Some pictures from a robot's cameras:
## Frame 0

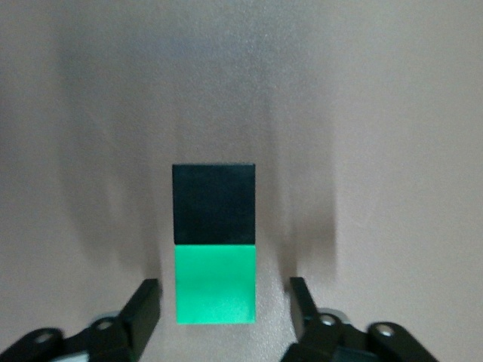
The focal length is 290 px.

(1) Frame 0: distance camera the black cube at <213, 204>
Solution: 0.122 meters
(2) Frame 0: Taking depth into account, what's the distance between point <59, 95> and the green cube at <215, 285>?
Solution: 0.126 meters
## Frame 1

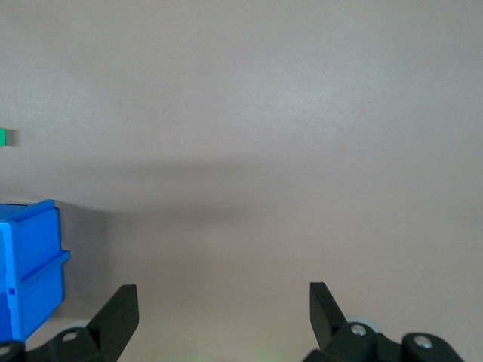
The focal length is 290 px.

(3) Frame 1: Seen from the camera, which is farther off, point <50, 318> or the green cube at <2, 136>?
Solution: point <50, 318>
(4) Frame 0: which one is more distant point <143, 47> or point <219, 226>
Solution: point <143, 47>
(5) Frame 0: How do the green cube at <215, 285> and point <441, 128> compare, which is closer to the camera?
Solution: the green cube at <215, 285>
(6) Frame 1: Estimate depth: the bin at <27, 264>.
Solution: 0.535 meters
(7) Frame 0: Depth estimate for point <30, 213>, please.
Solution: 0.156 meters
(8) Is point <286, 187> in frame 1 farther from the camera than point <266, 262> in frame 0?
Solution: yes
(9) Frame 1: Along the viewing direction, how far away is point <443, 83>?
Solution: 0.540 meters
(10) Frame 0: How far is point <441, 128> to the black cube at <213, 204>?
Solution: 0.126 meters
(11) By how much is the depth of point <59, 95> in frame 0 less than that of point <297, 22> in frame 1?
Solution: 0.378 meters
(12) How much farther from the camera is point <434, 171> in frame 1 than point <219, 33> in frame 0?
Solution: 0.424 meters
